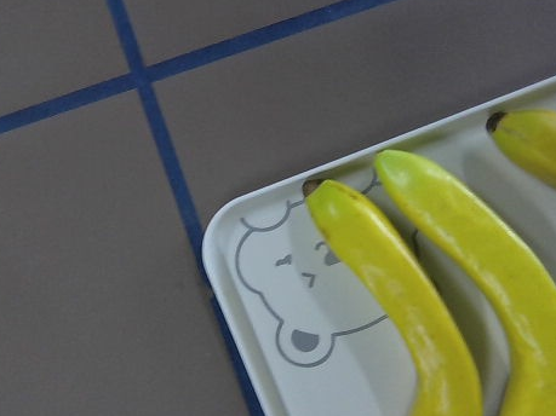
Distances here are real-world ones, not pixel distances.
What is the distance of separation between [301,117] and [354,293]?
11.0 cm

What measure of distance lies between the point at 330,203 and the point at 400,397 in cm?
12.6

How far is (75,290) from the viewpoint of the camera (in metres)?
0.340

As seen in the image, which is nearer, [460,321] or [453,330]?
[453,330]

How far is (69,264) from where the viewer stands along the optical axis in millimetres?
340

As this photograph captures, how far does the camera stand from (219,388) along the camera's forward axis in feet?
1.106

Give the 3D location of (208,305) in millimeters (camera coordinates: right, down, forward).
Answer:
(-42, 59, 338)

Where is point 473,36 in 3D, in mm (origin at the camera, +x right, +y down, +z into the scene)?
(114, -100, 342)

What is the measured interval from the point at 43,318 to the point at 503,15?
0.331 meters

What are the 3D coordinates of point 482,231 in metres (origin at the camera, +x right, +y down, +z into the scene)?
(0.109, 0.013, 0.306)

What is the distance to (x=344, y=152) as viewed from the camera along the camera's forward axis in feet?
1.118

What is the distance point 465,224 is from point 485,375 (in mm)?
97

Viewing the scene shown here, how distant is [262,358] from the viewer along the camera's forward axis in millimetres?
333

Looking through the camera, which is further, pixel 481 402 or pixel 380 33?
pixel 380 33

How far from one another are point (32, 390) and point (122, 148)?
6.34 inches

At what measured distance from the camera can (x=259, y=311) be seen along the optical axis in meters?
0.336

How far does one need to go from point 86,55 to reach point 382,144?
0.609ft

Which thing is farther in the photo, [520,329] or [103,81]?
[103,81]

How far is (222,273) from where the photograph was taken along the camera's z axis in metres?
0.331

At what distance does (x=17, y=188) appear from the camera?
34.1 cm

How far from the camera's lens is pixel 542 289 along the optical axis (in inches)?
11.96
